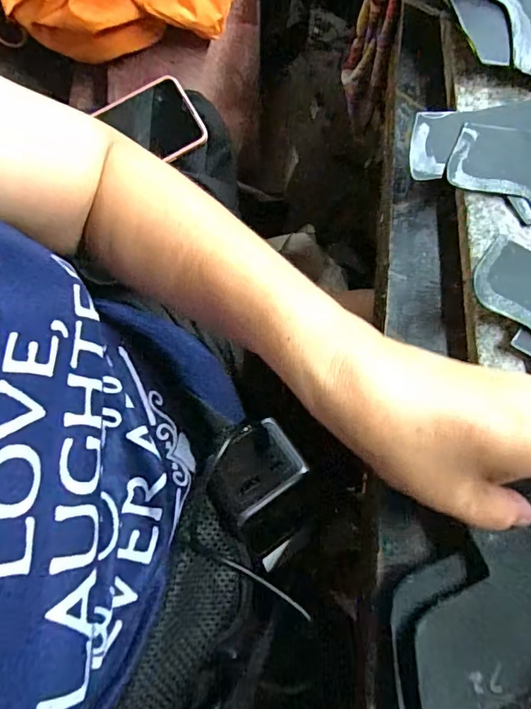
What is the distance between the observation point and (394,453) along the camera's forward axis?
192 mm

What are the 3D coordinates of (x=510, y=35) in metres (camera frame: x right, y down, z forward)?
(0.156, -0.203, 0.262)

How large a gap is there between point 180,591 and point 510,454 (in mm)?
198

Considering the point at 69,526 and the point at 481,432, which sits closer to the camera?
the point at 481,432

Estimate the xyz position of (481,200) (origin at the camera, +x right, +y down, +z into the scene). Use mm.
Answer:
(131, -94, 264)

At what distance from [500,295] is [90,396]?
0.21 meters

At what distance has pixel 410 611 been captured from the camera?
24.6 cm

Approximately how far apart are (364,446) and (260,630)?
0.19 meters

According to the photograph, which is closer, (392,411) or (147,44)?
(392,411)

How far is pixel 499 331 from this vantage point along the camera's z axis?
0.26 meters

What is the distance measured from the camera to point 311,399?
0.698 feet

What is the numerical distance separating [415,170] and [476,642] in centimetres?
24.7

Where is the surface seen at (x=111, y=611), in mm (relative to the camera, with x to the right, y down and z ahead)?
(-70, 118, 257)

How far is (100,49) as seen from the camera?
1.658 ft

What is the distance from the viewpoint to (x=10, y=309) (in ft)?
0.68

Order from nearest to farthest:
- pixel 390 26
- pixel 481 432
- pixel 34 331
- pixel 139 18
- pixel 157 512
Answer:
1. pixel 481 432
2. pixel 34 331
3. pixel 157 512
4. pixel 390 26
5. pixel 139 18

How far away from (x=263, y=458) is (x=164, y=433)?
0.06 meters

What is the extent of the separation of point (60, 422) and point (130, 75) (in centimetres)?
49.8

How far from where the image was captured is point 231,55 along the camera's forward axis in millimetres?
531

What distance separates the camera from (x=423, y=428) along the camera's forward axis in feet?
0.61

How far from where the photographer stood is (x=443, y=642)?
0.770 ft

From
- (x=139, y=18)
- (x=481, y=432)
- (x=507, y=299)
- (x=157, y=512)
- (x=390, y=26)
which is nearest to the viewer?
(x=481, y=432)

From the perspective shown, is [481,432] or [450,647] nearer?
[481,432]
